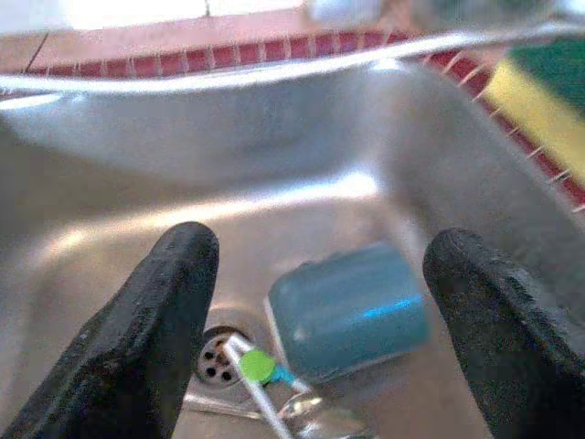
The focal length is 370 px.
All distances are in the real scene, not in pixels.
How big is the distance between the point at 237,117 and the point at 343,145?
0.308 ft

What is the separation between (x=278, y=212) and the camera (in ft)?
1.14

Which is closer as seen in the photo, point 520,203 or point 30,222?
point 520,203

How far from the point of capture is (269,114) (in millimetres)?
282

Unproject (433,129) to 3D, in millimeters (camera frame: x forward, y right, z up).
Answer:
(276, 103, 67)

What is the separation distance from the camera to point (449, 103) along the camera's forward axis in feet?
0.84

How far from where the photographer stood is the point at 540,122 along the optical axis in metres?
0.19

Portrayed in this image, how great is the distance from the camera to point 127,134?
0.27 m

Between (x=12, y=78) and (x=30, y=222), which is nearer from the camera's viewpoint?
(x=12, y=78)

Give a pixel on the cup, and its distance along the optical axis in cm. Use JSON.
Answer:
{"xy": [352, 305], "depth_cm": 21.7}

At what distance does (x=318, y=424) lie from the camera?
236 millimetres

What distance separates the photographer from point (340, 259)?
246mm

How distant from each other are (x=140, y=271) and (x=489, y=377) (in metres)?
0.07

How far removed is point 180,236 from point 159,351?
31 millimetres

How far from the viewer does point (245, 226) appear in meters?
0.34

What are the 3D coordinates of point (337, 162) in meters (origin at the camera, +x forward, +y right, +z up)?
(0.330, 0.037, 0.050)

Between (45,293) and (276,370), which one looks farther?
(45,293)

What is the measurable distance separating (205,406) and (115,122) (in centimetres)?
21.2
